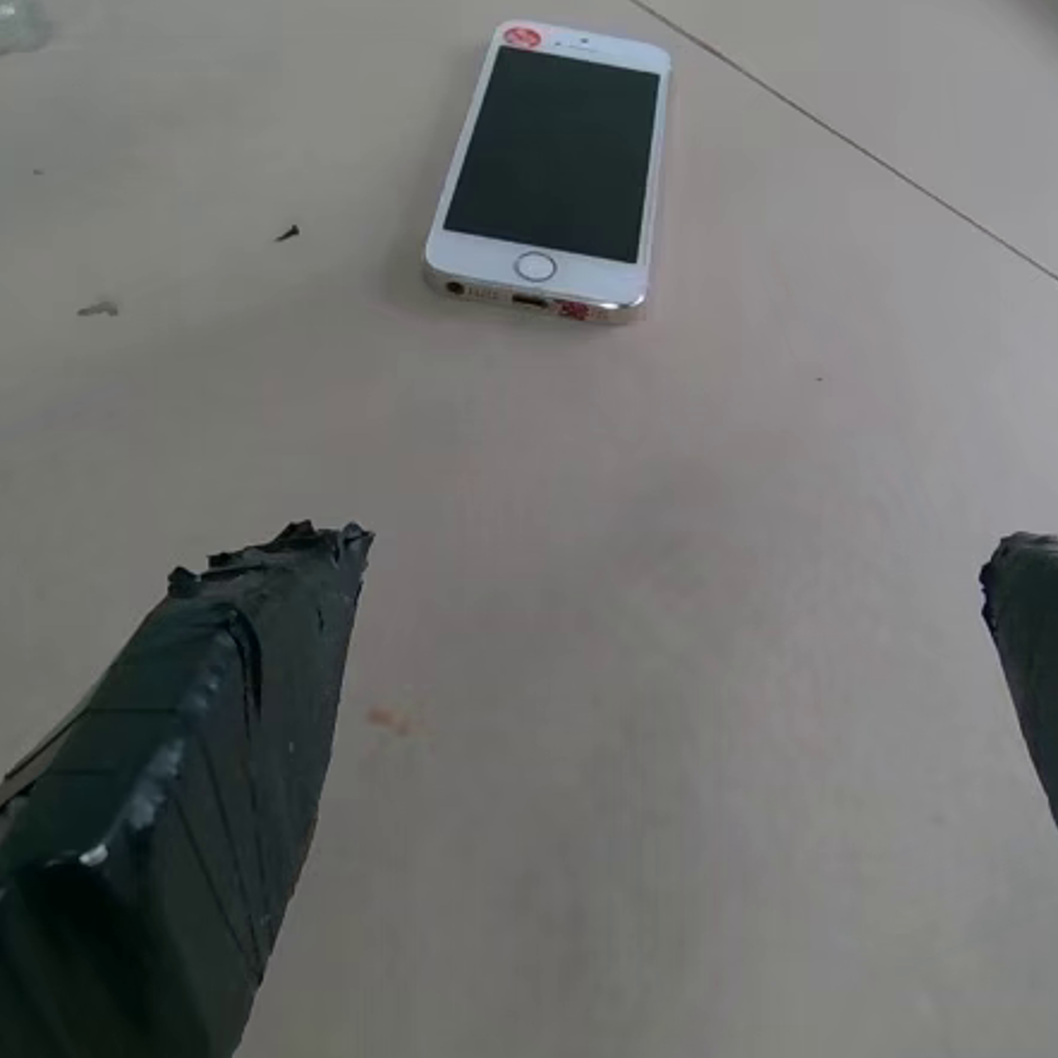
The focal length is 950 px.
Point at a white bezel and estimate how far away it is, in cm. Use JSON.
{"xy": [470, 259], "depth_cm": 23.0}
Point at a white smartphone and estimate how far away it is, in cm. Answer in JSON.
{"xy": [549, 204], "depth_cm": 24.6}
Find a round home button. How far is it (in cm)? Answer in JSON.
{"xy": [532, 266], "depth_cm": 23.1}
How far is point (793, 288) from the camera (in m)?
0.245
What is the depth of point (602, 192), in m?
0.252
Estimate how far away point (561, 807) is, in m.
0.160
